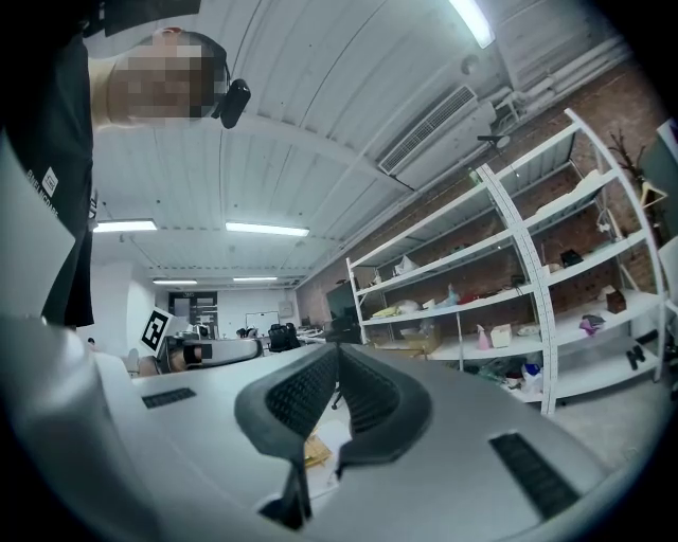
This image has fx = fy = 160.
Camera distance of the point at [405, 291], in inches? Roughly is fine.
around 89 inches
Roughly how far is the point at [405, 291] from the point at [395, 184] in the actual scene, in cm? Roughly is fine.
around 154 centimeters
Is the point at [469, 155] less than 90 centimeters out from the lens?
no
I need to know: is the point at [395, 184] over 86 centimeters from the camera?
yes
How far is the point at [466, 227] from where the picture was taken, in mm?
around 1542 millimeters
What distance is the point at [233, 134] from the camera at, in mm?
around 1099 millimeters
